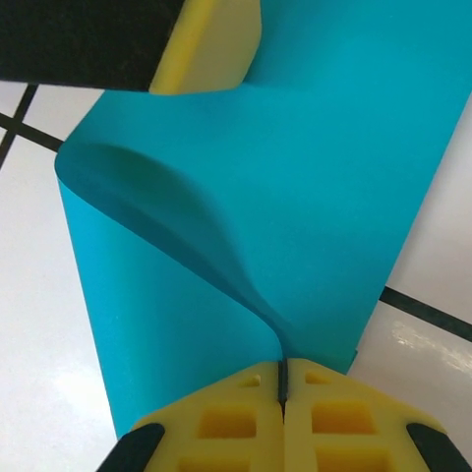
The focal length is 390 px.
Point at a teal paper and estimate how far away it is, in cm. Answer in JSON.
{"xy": [263, 199], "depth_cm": 10.1}
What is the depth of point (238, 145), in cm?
10.2
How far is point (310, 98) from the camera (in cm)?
10.1
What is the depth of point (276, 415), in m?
0.066
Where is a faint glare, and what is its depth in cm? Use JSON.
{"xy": [466, 363], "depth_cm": 9.4}
